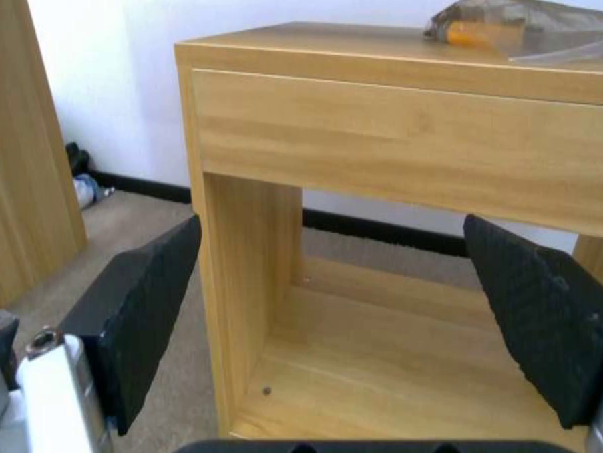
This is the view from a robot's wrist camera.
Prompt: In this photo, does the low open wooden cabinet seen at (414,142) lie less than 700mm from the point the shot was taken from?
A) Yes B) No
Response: A) Yes

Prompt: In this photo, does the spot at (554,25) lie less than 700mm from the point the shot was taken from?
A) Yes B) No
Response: A) Yes

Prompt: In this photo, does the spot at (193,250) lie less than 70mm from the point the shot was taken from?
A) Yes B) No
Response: B) No

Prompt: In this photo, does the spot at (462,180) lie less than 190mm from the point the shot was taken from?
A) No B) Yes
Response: A) No

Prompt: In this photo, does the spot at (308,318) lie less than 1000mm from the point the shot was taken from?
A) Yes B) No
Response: A) Yes

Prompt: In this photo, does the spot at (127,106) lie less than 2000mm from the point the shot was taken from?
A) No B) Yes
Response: B) Yes

